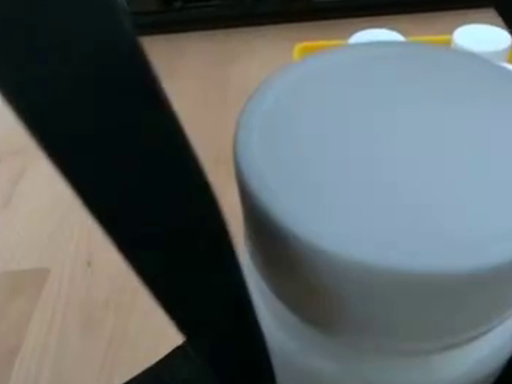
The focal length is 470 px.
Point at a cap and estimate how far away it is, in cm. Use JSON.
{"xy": [483, 40], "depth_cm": 29.4}
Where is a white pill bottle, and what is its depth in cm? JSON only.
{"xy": [412, 170], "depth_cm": 4.6}
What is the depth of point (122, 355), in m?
0.24
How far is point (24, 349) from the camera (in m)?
0.25
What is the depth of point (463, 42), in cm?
29.3
